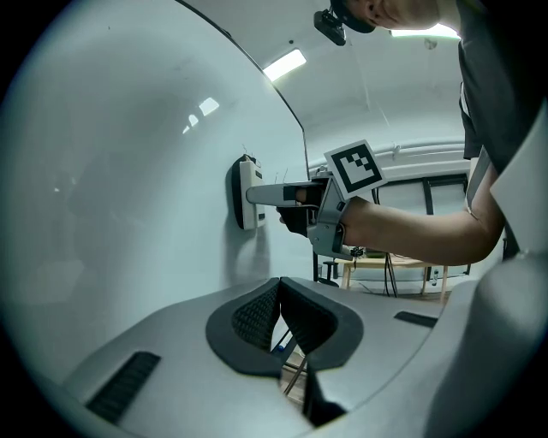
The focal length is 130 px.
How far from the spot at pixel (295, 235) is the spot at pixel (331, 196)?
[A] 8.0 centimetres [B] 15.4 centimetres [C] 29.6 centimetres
C

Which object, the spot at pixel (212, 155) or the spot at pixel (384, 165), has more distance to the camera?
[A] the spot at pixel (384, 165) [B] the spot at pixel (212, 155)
A

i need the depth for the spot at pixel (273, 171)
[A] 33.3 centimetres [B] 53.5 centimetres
A

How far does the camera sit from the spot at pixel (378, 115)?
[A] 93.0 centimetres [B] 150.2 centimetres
B

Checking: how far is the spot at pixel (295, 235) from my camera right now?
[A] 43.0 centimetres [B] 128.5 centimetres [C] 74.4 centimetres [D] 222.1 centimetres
A

